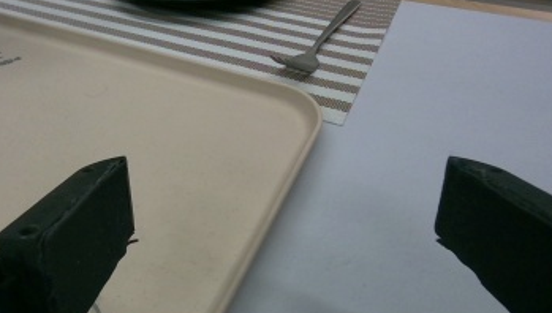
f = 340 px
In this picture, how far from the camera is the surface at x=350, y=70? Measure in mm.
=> I'd estimate 269 millimeters.
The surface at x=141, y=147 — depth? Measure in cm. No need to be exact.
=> Approximately 19 centimeters.
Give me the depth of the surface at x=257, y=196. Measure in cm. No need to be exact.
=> Somewhere near 17 centimeters.
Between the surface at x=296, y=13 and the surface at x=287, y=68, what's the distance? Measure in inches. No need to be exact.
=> Around 4 inches, point to point.
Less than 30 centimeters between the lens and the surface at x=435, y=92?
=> yes
